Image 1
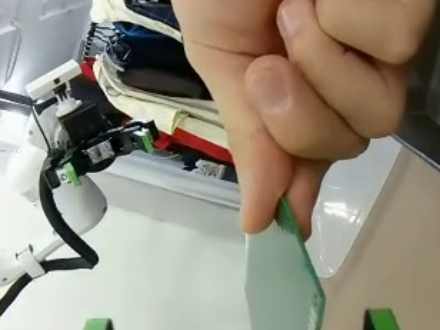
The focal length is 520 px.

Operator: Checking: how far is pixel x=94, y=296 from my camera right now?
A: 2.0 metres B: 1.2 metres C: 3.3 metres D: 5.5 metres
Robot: A
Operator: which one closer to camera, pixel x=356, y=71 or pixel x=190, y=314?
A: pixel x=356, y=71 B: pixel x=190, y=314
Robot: A
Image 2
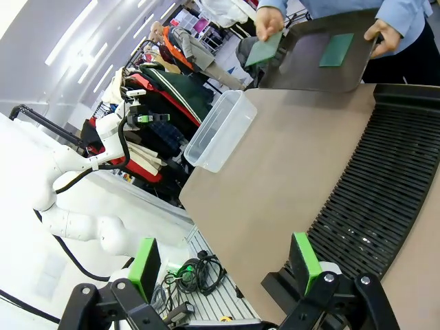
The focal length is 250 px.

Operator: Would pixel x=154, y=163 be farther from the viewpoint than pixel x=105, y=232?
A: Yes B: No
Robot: A
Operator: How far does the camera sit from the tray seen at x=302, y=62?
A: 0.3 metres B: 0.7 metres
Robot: B
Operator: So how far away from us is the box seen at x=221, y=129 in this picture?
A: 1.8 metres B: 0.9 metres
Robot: B
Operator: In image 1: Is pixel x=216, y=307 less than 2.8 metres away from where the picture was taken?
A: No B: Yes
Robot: B
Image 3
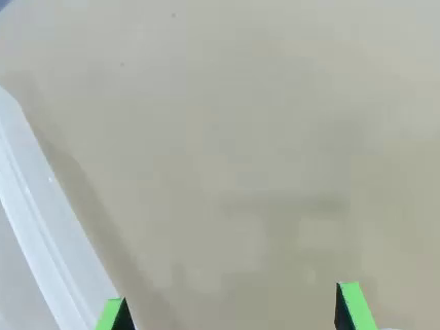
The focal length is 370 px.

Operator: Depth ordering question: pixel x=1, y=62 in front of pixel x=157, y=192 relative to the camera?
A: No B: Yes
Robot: A
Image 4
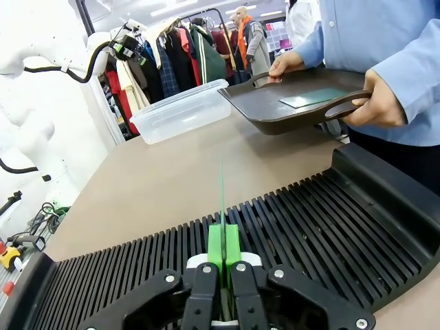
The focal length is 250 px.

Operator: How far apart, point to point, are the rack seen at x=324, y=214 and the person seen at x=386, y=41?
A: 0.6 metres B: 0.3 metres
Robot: B
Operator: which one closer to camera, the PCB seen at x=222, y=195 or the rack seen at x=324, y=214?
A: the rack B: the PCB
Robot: A
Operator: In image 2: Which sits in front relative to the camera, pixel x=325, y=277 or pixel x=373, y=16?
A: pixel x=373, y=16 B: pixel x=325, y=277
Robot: B
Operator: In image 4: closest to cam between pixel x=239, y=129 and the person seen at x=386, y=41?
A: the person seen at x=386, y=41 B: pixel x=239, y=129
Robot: A
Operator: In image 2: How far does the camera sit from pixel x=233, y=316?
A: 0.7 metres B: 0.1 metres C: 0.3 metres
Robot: A
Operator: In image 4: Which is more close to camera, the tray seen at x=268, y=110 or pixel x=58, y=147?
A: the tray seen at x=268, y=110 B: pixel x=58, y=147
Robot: A
